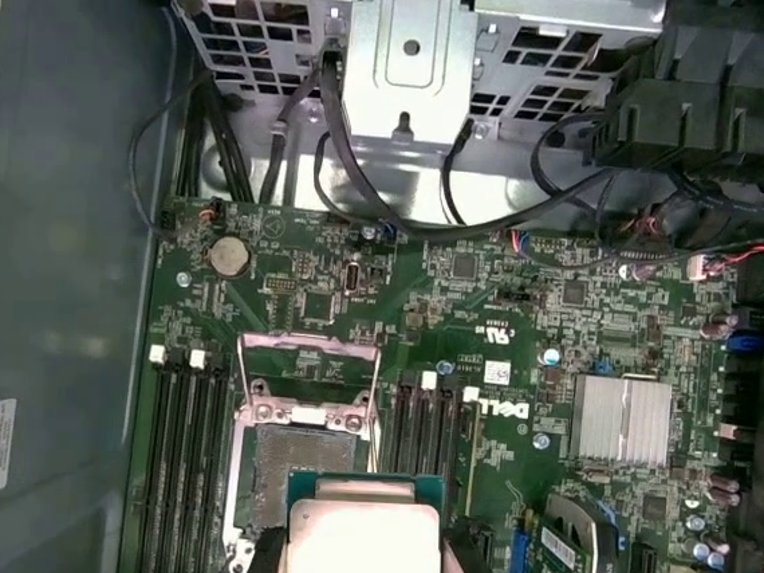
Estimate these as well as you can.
To reach the silver heatsink from the image centre, should the gripper move away from or towards the image's left edge?
Answer:
away from
If someone accidentally deleted half the image and the part of the motherboard at (512,385) survived, which half went, right or left?
Answer:
left
